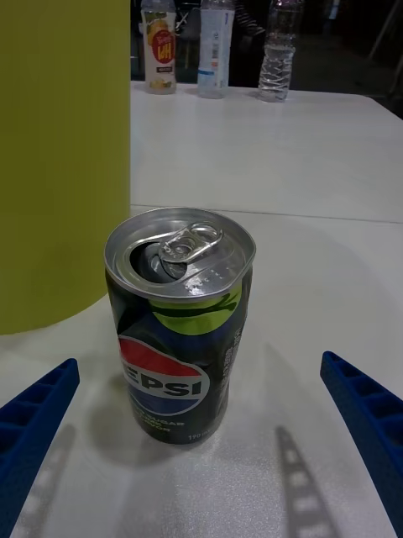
Input: Quick one: is the can at 179,328 under 3 centimetres wide? (Y/N)
Output: N.
